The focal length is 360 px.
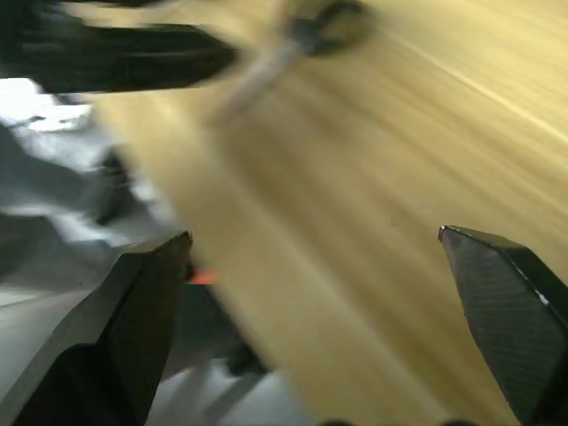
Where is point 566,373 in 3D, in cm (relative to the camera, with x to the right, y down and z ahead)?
(4.7, 2.7, 6.1)

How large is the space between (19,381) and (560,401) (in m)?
0.090

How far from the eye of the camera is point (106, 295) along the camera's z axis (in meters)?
0.070

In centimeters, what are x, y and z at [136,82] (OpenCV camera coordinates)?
(-6.2, -5.5, 15.1)

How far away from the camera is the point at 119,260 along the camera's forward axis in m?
0.081

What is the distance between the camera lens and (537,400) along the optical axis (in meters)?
0.067

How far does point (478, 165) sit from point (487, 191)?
0.016 metres

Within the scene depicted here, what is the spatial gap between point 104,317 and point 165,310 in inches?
0.91

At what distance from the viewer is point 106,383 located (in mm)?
64

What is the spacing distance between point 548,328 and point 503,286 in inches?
0.50

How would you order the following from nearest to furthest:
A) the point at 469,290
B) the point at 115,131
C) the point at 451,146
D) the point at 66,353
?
1. the point at 66,353
2. the point at 469,290
3. the point at 451,146
4. the point at 115,131

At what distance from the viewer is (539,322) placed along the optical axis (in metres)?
0.066

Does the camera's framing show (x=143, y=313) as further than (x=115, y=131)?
No

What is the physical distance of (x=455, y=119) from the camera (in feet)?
0.670

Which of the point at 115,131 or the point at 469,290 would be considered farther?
the point at 115,131

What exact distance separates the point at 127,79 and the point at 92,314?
11.4cm

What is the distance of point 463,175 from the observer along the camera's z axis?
192 millimetres

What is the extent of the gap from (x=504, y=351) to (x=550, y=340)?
1.4 centimetres

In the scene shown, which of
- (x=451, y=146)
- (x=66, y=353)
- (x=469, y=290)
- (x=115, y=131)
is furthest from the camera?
(x=115, y=131)

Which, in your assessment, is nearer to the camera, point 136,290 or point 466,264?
point 136,290

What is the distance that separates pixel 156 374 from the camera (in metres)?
0.080

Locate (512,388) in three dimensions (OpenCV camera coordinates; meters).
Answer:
(0.047, 0.036, 0.074)

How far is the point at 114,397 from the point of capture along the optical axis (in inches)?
2.60
